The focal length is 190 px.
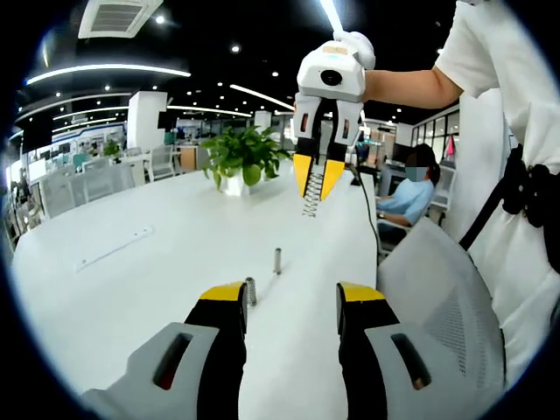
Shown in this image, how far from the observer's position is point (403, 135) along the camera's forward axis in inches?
203.96

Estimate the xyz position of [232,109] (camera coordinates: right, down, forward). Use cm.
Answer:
(-186.0, -318.1, 537.4)

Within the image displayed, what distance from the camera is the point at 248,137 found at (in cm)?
67.1

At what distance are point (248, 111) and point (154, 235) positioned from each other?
6028mm

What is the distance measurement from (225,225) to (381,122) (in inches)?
248.14

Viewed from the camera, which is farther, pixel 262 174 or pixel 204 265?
pixel 262 174

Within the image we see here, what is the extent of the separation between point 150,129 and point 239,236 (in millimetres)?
5381

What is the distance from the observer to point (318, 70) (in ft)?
0.495

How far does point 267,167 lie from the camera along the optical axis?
0.770 metres

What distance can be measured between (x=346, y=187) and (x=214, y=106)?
587.5cm

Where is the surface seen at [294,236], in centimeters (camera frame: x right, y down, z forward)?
(1.6, 8.4, 50.3)

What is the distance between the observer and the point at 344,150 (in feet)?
0.665

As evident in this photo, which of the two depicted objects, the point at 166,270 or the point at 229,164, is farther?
the point at 229,164

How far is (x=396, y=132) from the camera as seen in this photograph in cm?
516.0

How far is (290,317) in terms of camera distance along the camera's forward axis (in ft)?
0.842

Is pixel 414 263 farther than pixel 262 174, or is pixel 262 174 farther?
pixel 262 174

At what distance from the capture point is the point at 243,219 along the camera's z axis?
0.580m
